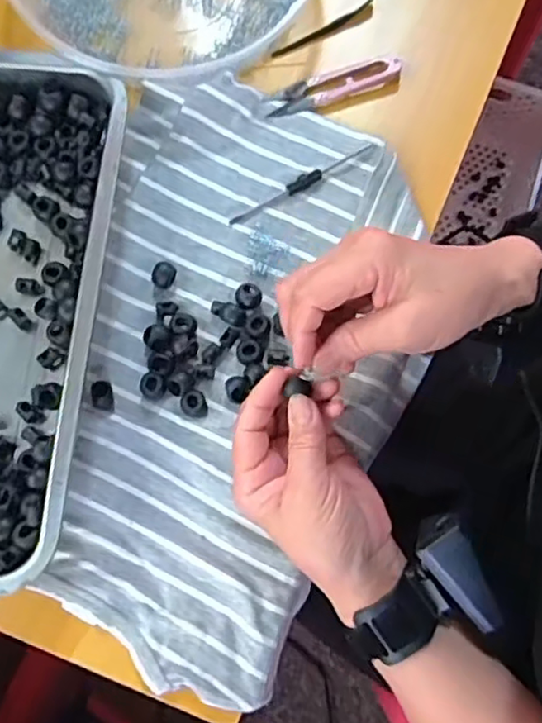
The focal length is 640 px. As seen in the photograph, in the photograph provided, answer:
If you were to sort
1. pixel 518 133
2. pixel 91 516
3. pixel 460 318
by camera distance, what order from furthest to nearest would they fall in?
pixel 518 133 > pixel 91 516 > pixel 460 318

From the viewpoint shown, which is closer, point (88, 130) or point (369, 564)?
point (369, 564)

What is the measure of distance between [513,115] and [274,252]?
73.0 cm

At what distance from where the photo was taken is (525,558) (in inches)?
16.59

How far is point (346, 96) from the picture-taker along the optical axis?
0.473 meters

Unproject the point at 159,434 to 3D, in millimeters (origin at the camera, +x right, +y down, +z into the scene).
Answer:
(-72, 48, 420)

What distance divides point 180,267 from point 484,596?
0.942 feet

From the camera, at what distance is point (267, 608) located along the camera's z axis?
393mm

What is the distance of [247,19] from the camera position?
49.0 centimetres

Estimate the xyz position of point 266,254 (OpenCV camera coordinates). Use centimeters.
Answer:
(-0.2, -7.3, 44.8)

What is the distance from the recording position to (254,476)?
374 millimetres

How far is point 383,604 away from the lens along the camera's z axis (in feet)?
1.154

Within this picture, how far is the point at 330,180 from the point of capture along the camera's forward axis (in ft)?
1.510

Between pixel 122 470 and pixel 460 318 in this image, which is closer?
pixel 460 318

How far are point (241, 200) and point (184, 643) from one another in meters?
0.296

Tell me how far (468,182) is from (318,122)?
654 millimetres

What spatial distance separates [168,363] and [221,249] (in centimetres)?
9.1

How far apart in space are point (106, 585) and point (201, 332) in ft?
0.570

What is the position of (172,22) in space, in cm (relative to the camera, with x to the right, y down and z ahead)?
(-7.1, -24.5, 48.9)

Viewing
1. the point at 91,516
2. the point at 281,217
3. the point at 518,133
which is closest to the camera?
the point at 91,516

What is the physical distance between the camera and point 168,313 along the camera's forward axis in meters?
0.436

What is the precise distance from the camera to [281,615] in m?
0.394

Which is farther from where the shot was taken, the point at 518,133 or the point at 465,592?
the point at 518,133
